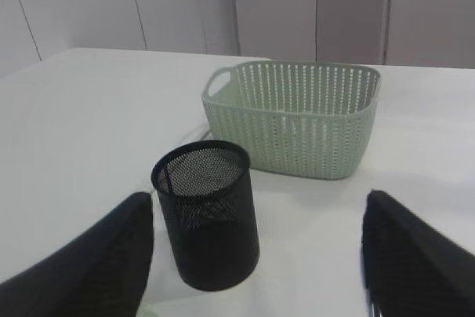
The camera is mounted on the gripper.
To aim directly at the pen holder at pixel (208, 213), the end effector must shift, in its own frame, down.
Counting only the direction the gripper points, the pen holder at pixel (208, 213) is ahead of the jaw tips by 15.3 centimetres.
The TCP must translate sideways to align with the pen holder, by 3.7 centimetres left.
